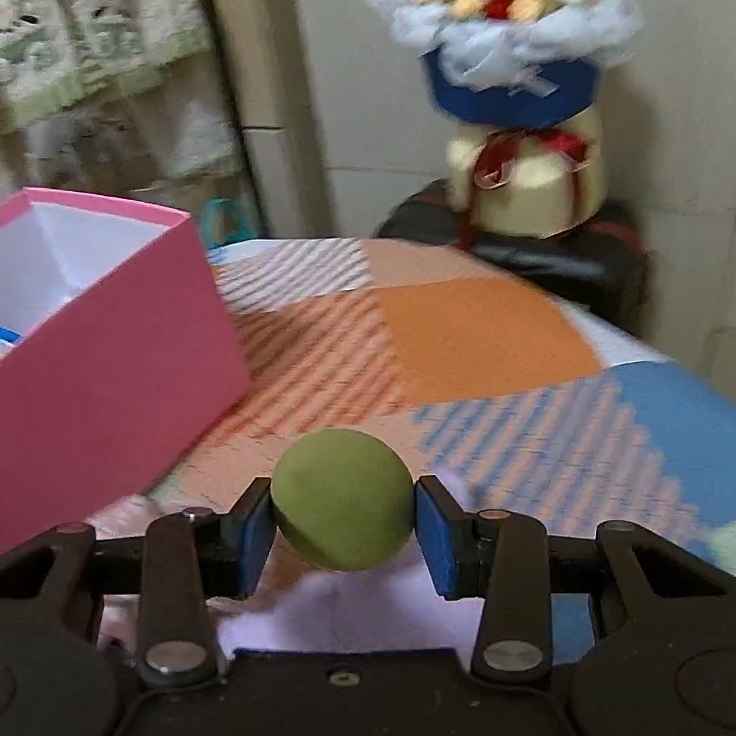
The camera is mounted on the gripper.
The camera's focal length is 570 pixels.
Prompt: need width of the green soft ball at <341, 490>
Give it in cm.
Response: About 3 centimeters

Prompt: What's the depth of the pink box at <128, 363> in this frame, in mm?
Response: About 243 millimeters

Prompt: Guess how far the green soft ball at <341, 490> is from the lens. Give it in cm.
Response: About 13 centimeters

